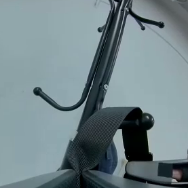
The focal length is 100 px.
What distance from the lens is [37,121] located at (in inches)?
27.32

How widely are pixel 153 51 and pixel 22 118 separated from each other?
1487mm

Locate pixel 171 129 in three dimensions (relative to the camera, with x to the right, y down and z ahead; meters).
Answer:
(1.010, 0.392, 1.134)

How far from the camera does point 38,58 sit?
751 millimetres

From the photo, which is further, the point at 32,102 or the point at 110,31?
the point at 32,102

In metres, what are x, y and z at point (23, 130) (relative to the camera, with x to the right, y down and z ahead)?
(-0.553, 0.265, 0.650)

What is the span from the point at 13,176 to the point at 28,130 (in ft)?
1.719

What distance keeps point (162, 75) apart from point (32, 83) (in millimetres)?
1317

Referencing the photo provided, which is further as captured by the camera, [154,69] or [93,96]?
[154,69]

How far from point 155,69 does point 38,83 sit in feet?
3.827

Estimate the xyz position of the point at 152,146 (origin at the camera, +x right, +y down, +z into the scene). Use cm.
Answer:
(69.2, 55.7, 101.5)

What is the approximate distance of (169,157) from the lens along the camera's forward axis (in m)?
1.124

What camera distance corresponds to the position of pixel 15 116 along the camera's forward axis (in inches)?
25.40

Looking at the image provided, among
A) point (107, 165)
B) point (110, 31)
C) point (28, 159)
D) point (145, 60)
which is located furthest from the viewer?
point (145, 60)

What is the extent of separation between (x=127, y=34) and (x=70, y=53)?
2.092 feet

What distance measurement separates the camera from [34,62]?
2.427ft

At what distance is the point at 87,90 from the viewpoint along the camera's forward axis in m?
0.240

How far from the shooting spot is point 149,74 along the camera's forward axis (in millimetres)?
1068

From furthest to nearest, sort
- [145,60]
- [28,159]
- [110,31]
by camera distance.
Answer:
[145,60] → [28,159] → [110,31]

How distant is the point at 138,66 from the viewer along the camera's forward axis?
1.029 metres

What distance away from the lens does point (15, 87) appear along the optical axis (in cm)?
67.3

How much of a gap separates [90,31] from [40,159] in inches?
47.47
